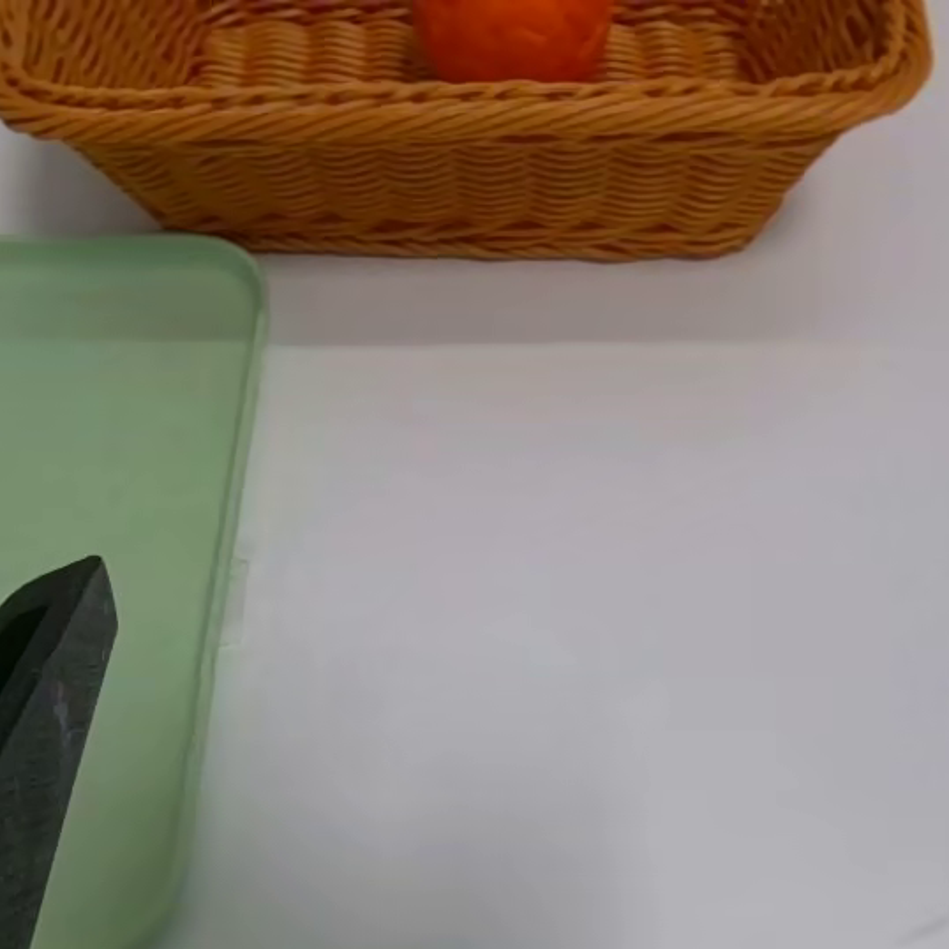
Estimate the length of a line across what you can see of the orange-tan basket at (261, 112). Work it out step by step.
Physical span ≈ 24.6 cm
Edges: (18, 129), (845, 129)
Apparent span = 845 − 18 = 827 px
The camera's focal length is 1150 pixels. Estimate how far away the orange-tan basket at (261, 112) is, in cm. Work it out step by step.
Distance = focal length × physical span ÷ apparent span = 1150 × 24.6 ÷ 827 = 34.2 cm
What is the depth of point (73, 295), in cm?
42.0
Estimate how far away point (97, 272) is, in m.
0.424
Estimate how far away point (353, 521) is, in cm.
36.9
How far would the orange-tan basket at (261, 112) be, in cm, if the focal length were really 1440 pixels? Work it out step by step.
Distance = focal length × physical span ÷ apparent span = 1440 × 24.6 ÷ 827 = 42.8 cm
